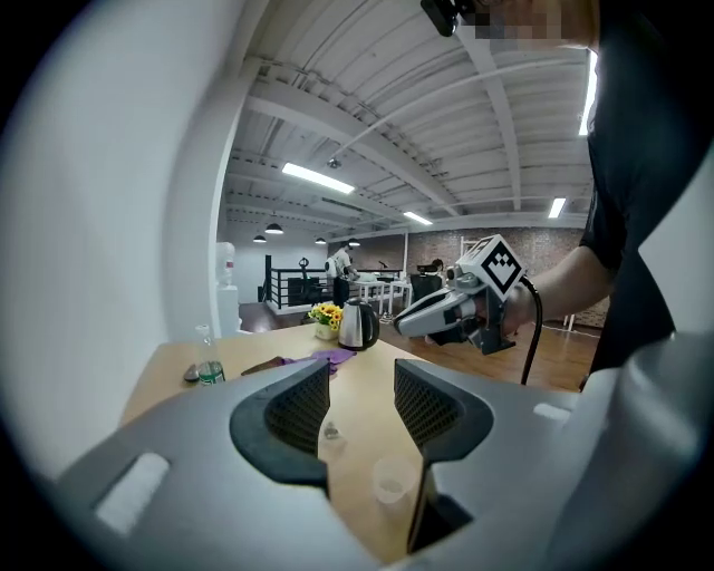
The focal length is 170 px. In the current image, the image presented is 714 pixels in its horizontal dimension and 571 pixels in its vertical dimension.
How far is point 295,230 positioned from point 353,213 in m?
2.09

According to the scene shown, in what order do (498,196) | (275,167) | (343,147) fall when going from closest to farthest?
(343,147), (275,167), (498,196)

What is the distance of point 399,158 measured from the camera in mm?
2250

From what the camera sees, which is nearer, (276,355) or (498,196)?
(276,355)

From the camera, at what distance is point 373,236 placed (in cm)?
557.7

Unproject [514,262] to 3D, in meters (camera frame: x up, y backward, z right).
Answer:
(0.026, -0.175, 0.207)

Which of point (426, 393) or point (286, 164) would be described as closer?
point (426, 393)

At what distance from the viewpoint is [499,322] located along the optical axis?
0.18m

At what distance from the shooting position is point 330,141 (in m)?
2.11

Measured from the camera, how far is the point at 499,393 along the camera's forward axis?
0.05m

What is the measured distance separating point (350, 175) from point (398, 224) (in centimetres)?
259.5

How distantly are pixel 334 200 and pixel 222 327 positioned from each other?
12.571 ft

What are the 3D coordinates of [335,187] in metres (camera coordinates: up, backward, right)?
(1.575, -2.589, -0.385)

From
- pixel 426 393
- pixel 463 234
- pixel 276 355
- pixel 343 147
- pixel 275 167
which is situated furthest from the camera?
pixel 463 234

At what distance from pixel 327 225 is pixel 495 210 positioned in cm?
519.2

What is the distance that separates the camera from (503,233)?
3.65 metres

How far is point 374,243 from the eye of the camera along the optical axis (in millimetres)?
5630

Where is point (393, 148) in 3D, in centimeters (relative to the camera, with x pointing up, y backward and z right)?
(202.0, -213.5, 52.9)

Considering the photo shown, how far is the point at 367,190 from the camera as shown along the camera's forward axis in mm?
3868

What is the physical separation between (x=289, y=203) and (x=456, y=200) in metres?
4.77

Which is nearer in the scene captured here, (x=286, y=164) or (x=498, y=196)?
(x=286, y=164)

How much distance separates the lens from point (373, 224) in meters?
5.50

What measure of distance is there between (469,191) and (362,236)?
3.46 m
